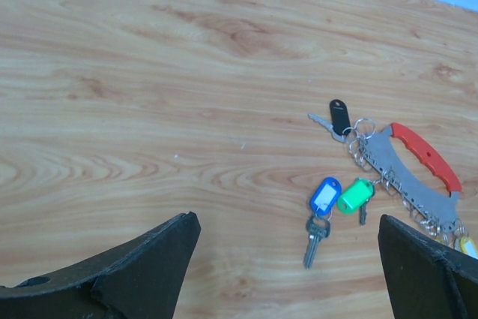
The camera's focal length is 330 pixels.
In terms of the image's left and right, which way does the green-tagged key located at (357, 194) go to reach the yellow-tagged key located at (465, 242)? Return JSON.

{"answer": "right"}

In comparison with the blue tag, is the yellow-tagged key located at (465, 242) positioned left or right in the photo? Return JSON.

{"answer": "right"}

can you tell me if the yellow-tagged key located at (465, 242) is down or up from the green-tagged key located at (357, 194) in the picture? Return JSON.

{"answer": "down"}

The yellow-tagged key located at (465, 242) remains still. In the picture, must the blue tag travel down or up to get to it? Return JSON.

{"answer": "down"}

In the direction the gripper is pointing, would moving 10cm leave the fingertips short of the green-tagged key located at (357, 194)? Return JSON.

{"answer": true}

